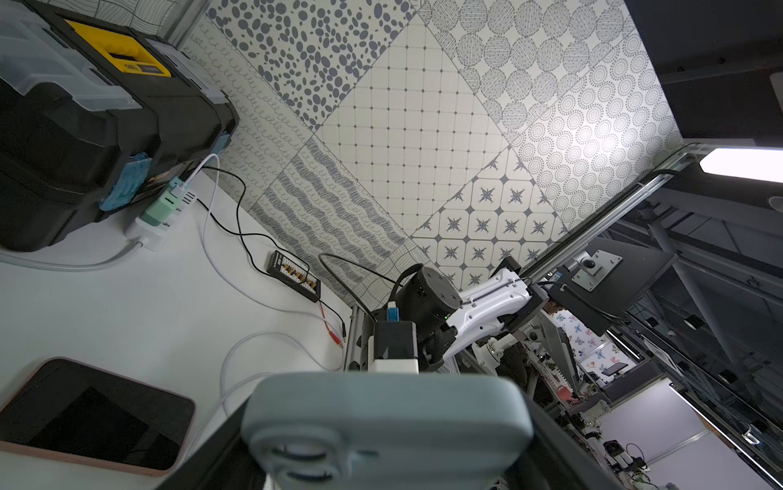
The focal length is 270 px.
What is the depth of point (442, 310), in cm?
28.9
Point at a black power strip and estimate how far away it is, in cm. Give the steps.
Position in the image: (284, 269)
Edges: (270, 259), (320, 294)
Span in the image = √((320 − 270)² + (294 − 259)²) = 61 px
Physical span ≈ 14.5 cm
Distance from the camera = focal length × physical span ÷ span in the image = 270 × 14.5 ÷ 61 = 64.2 cm
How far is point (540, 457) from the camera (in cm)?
7.2
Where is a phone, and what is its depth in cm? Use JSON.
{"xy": [82, 415], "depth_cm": 26.0}
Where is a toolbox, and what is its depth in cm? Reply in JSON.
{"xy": [115, 114], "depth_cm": 29.9}
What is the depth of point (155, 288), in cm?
40.4
